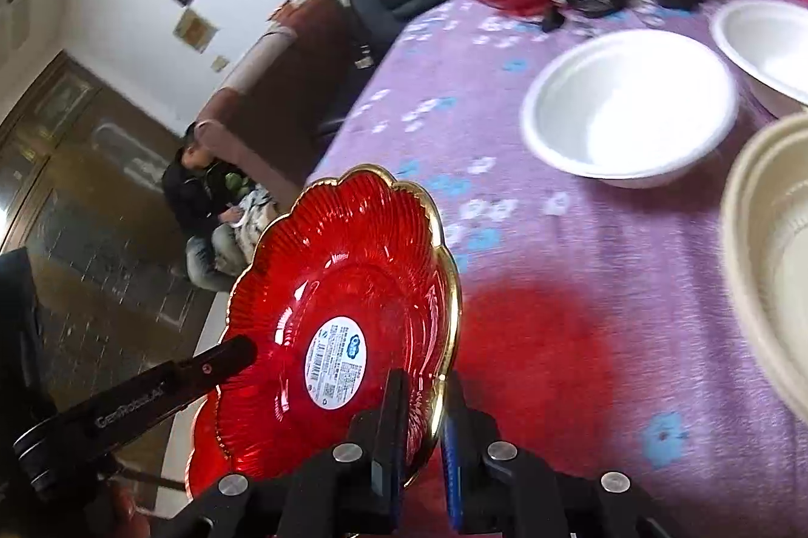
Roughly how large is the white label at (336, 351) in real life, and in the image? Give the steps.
Actual span ≈ 4.5 cm
Edge pixels: (327, 409), (343, 316)
Apparent span = √((343 - 327)² + (409 - 316)²) = 94 px
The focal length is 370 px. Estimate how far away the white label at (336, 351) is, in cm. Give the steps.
Distance from the camera = focal length × actual span / apparent span = 370 × 4.5 / 94 = 17.7 cm
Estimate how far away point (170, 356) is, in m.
2.450
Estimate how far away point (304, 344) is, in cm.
18.4
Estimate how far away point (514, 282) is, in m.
0.209
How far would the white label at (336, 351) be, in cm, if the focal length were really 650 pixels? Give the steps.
Distance from the camera = focal length × actual span / apparent span = 650 × 4.5 / 94 = 31.1 cm
